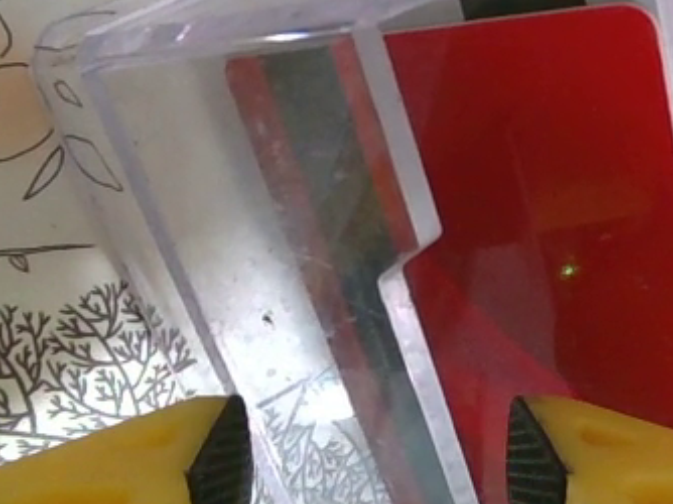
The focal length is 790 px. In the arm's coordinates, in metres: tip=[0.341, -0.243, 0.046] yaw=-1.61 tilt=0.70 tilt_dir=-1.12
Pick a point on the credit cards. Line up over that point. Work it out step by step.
Credit cards: pixel (559, 244)
Where the gripper would land: (264, 356)
Gap right in the image ≈ 0.015 m
Gap up in the image ≈ 0.024 m
Image right, in the arm's axes = (cos(yaw), sin(yaw)) = (cos(-1.61), sin(-1.61)) = (-0.039, -0.999)
Image up, in the arm's axes = (-sin(yaw), cos(yaw)) = (0.999, -0.039)
Move = gap right · image right + gap up · image up = 0.015 · (-0.039, -0.999) + 0.024 · (0.999, -0.039) = (0.023, -0.016) m
Target = tip + move = (0.341, -0.243) + (0.023, -0.016) = (0.364, -0.259) m
Distance to move = √(0.023² + (-0.016)²) = 0.028 m
Lined up before the move (within 0.02 m)? 0.028 ≥ 0.02, so no
